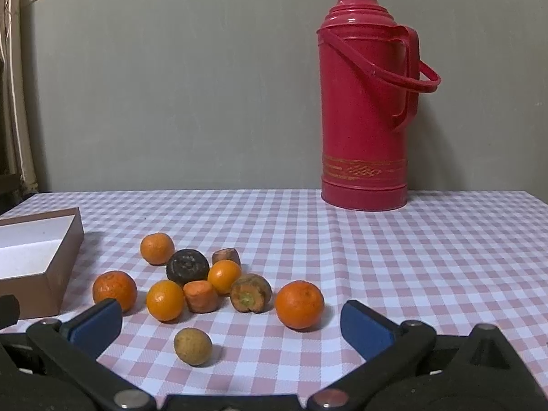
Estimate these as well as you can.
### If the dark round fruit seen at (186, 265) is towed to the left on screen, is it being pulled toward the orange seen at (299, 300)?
No

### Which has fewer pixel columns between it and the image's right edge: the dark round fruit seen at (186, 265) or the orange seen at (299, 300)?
The orange

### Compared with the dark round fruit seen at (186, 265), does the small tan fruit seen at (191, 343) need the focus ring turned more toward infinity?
No

